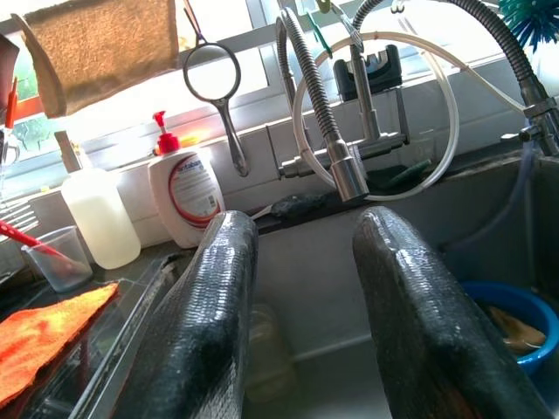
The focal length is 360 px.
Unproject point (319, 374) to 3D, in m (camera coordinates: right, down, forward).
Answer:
(0.055, 0.242, 0.492)

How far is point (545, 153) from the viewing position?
0.32 metres

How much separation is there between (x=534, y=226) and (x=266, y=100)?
0.44 m

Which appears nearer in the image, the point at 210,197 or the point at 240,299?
the point at 240,299

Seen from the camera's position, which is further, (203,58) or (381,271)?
(203,58)

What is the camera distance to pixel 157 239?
534 mm

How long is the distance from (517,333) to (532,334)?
0.050ft

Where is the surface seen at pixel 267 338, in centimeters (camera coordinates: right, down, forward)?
(-1.8, 17.3, 45.3)

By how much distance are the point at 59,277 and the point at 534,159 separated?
654 mm

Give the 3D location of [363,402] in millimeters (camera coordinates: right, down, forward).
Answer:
(104, 247, 429)

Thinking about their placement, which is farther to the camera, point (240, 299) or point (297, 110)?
point (297, 110)

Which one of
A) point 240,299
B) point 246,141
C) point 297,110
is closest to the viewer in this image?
point 240,299

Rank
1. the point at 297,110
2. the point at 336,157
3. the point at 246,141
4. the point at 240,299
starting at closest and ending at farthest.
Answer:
the point at 240,299 < the point at 336,157 < the point at 297,110 < the point at 246,141

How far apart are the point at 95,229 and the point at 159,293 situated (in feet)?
0.50

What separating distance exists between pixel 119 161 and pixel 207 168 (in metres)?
0.19

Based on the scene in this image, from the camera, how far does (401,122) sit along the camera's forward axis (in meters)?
0.47

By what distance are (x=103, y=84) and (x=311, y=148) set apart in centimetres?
30.2

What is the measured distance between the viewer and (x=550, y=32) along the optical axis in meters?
0.32

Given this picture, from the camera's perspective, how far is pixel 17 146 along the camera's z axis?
0.49 m

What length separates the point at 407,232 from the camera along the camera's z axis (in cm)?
7.9

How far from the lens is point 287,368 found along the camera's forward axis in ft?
1.59

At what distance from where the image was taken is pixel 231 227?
0.09 metres

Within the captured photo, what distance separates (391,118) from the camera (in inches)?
18.63
